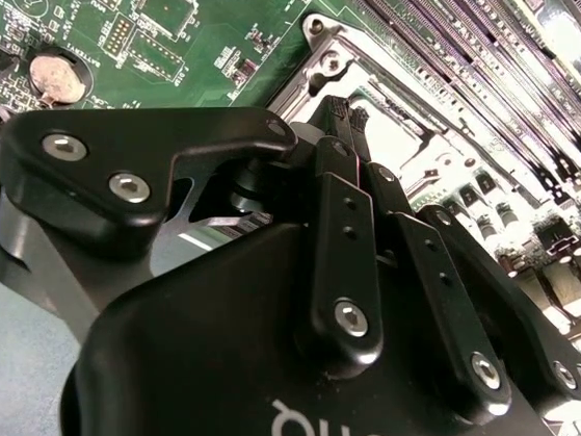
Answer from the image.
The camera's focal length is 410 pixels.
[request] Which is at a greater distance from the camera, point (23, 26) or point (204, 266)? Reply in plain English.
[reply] Point (23, 26), it's more distant.
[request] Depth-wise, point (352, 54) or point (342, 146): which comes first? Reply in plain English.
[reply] It's point (342, 146).
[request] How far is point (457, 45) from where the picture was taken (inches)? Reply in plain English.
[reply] Somewhere near 5.9 inches.
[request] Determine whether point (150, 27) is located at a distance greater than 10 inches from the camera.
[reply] No
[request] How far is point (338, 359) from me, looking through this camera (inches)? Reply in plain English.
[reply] The depth is 2.6 inches.
